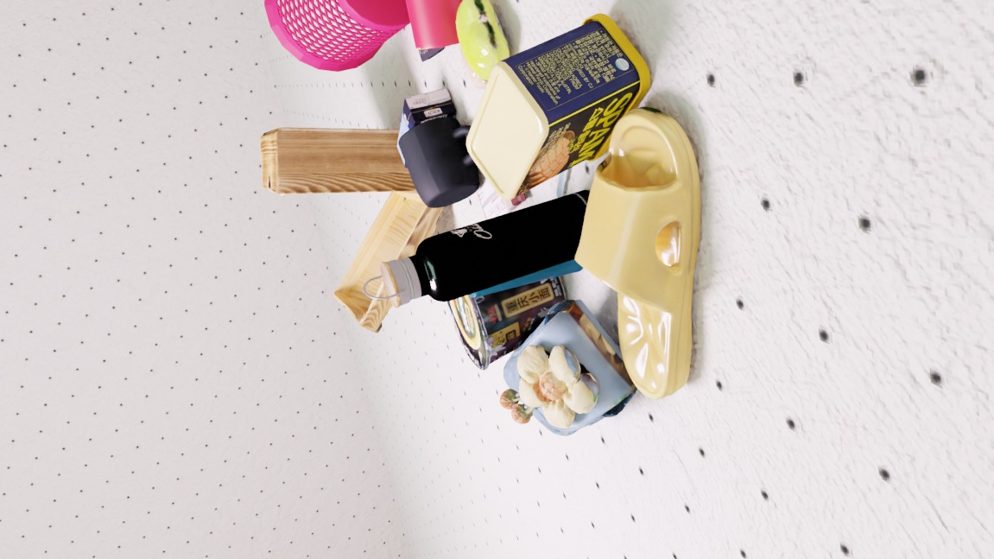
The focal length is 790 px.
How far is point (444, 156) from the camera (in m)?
0.982
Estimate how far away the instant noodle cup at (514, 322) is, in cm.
91.3
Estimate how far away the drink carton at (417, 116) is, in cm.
109.3
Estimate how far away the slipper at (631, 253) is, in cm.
64.9
